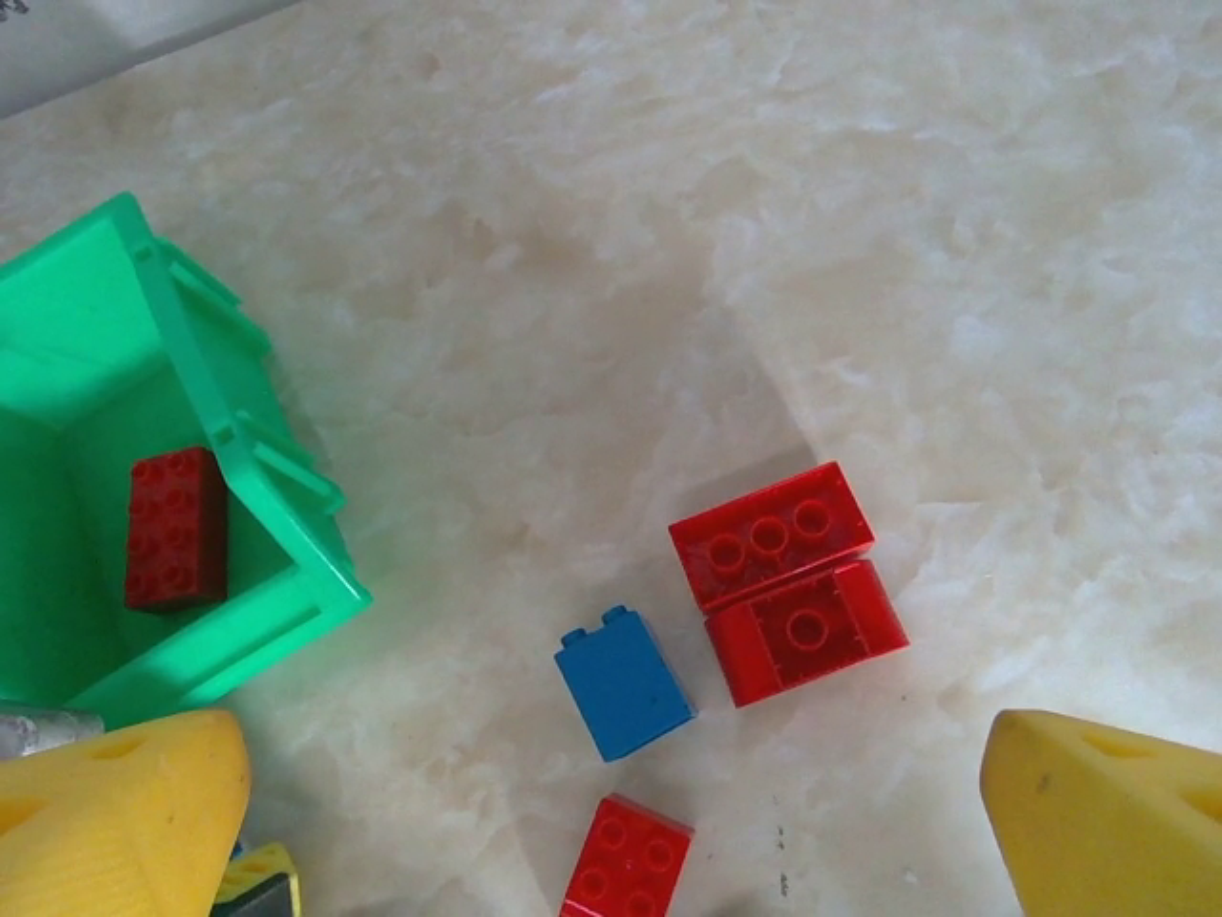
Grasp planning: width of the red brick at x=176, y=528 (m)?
0.038m
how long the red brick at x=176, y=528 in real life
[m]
0.065m
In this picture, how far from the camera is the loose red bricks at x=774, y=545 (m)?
0.262m
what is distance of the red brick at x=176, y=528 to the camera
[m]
0.300m
